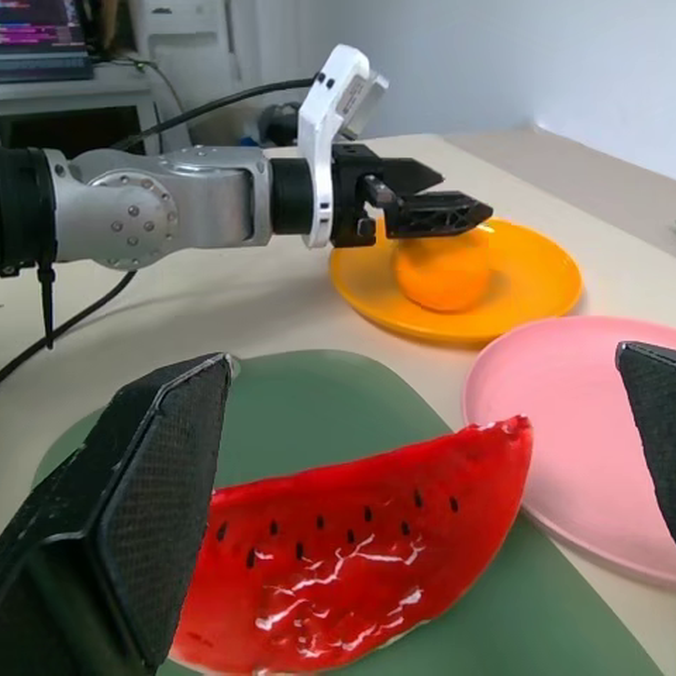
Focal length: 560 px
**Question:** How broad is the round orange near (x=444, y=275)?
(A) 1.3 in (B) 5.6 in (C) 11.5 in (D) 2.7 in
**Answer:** D

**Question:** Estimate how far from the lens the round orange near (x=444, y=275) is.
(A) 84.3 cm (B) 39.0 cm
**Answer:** B

